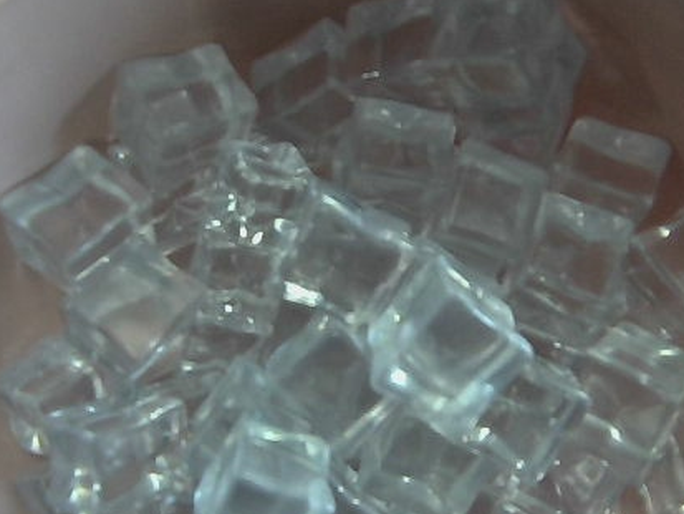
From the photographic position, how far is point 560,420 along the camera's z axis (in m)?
0.167

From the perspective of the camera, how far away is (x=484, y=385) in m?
0.138

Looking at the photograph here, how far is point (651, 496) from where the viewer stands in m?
0.176

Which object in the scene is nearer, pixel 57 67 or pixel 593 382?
pixel 57 67

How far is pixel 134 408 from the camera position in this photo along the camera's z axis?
16.8cm

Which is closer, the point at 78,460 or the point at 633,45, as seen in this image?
the point at 633,45

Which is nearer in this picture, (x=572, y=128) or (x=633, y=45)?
(x=633, y=45)

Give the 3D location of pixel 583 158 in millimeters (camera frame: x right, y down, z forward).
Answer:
(52, -21, 163)

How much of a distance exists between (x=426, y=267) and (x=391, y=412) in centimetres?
3.7

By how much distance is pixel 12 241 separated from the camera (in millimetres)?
168

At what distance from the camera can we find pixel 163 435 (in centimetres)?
16.8

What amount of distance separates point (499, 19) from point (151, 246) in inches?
3.45

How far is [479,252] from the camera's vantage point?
163 millimetres

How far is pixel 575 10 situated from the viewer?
14.2 centimetres

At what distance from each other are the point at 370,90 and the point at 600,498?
10.5 centimetres

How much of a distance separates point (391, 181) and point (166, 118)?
50 millimetres

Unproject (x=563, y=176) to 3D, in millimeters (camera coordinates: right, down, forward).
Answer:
(48, -17, 163)

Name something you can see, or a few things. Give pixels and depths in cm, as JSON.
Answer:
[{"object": "ice", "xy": [378, 347], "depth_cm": 14.6}]
